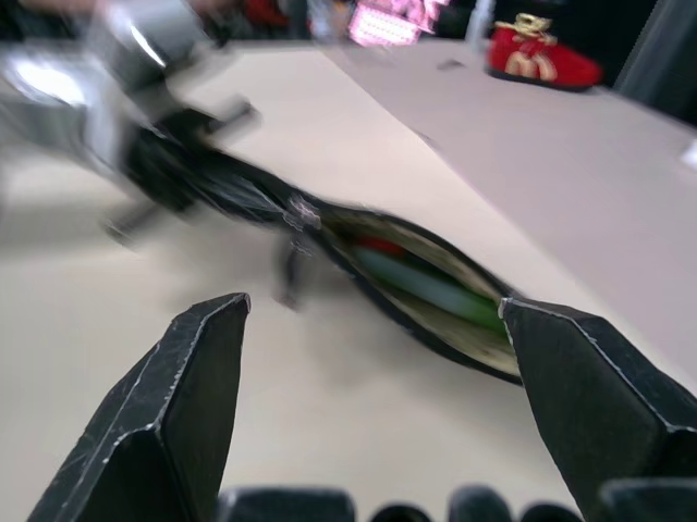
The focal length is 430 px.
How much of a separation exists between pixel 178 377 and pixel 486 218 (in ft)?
1.173

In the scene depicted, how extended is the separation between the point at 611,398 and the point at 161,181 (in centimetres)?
24.4

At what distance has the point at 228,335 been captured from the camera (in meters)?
0.086

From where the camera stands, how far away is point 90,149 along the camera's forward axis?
0.237 m

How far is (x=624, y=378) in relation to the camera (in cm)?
6.4

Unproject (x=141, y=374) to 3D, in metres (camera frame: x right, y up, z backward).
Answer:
(-0.031, -0.018, -0.066)

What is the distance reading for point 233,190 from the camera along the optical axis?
9.83 inches

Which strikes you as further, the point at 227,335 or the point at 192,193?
the point at 192,193

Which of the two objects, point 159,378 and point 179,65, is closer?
point 159,378

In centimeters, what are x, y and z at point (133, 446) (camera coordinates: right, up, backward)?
(-2.8, -2.5, -5.7)

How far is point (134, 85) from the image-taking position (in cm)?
21.3

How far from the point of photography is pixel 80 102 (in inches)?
9.00

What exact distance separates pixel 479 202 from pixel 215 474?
37.1 centimetres

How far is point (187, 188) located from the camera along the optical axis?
0.833ft

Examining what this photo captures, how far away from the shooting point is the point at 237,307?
0.095m

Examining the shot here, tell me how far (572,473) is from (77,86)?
0.270 metres

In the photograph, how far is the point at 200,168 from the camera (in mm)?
253

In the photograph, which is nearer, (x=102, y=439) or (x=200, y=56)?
(x=102, y=439)

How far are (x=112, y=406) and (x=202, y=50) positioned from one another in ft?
0.639

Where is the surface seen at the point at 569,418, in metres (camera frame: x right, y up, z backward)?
(0.040, -0.028, -0.076)

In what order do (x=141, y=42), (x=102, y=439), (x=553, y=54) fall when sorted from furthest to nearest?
(x=553, y=54) → (x=141, y=42) → (x=102, y=439)

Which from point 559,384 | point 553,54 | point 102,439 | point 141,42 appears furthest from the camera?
point 553,54
